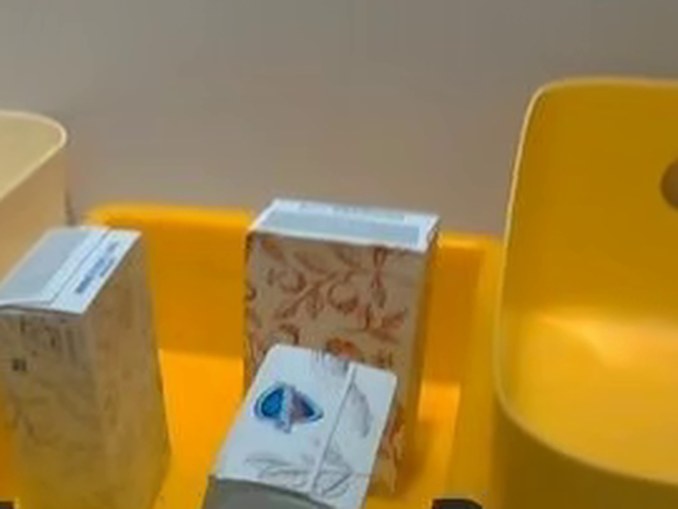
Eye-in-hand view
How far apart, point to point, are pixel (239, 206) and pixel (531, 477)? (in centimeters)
33.7 centimeters.

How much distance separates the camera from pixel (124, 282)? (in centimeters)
31.8 centimeters.

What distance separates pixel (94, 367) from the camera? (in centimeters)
29.2 centimeters.

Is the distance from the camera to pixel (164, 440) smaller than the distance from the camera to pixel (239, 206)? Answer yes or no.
Yes.

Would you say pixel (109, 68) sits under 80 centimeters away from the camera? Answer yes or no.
Yes.

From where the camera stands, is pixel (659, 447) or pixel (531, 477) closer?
Pixel (531, 477).

